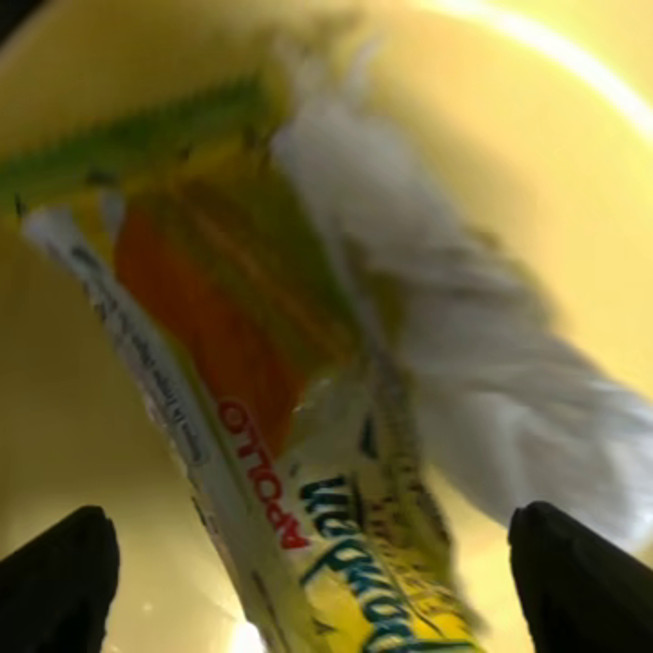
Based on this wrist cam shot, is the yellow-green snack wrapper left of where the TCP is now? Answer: Yes.
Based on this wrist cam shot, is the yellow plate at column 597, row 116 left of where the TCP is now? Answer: No.
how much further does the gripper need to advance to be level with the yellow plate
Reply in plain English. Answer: The yellow plate lies ahead of the gripper tips, along the gripper axis, by 6.2 cm.
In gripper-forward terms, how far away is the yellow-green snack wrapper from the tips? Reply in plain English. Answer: Moving straight along its axis, the tool tip reaches the level of the yellow-green snack wrapper after 3.2 cm.
